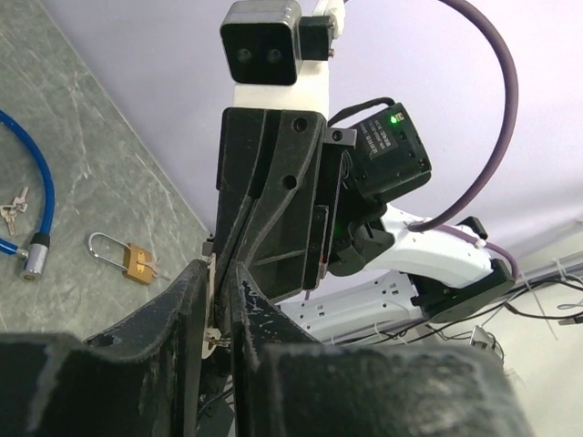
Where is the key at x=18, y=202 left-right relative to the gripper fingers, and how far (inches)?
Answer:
10.6 in to the left.
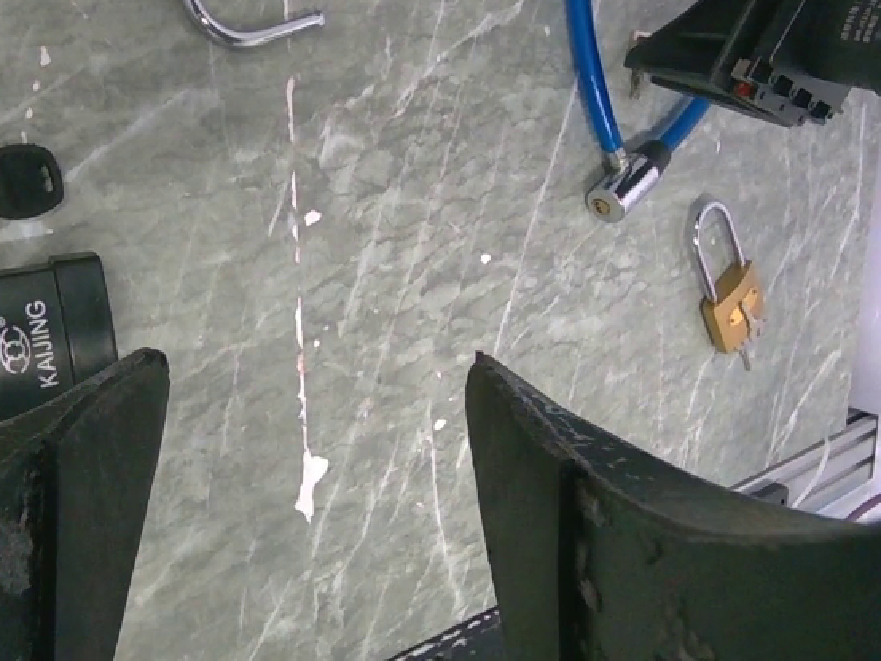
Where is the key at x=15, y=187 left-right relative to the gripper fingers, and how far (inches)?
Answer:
4.5 in to the left.
